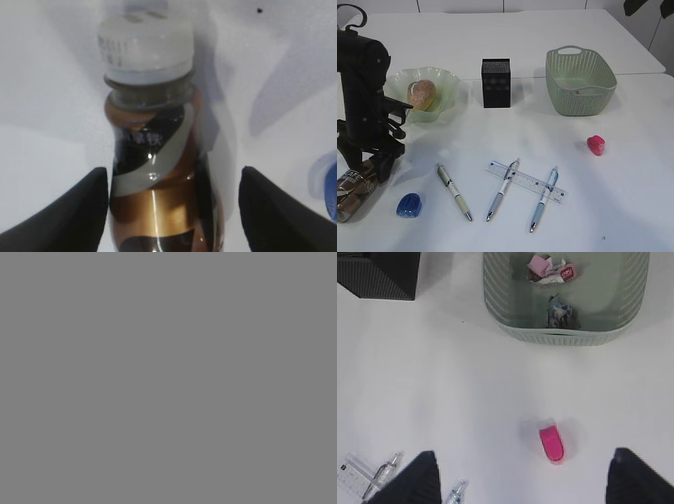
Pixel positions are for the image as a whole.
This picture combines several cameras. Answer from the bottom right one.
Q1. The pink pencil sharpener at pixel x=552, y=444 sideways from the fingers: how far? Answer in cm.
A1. For the pink pencil sharpener at pixel x=552, y=444: 3.6 centimeters to the right.

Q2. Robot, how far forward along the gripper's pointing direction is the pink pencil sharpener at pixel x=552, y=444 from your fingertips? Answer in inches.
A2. The pink pencil sharpener at pixel x=552, y=444: 8.9 inches.

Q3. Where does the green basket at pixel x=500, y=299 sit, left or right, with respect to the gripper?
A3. I'm going with left.

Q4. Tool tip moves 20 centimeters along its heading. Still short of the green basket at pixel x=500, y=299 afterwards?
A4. yes

